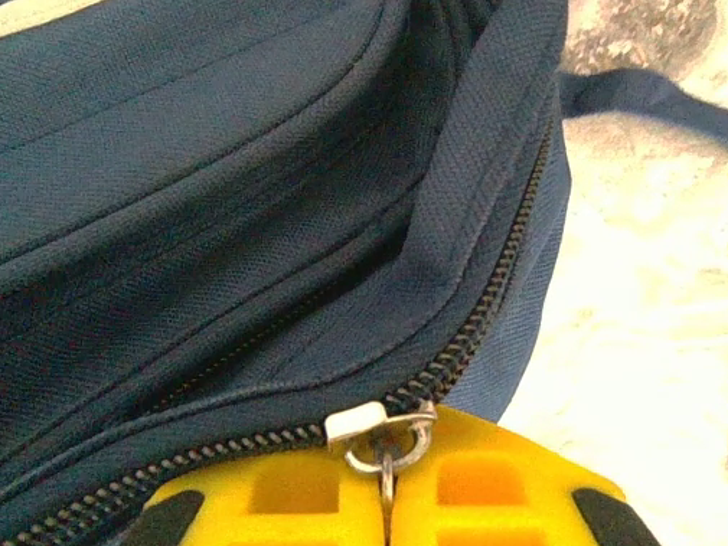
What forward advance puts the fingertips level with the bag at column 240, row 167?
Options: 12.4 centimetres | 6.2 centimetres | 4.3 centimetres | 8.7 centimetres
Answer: 4.3 centimetres
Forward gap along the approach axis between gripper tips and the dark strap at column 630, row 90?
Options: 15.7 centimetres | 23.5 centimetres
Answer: 15.7 centimetres
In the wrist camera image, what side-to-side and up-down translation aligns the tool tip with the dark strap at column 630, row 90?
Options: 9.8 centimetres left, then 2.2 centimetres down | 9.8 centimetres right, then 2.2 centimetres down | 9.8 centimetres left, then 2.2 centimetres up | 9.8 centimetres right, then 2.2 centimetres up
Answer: 9.8 centimetres right, then 2.2 centimetres up
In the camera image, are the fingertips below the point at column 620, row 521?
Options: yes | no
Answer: no
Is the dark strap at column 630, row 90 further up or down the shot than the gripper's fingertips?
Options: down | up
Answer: up
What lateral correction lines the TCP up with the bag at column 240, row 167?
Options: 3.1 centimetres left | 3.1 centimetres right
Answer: 3.1 centimetres left
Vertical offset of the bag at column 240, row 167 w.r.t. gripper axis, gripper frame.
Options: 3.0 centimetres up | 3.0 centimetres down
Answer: 3.0 centimetres up
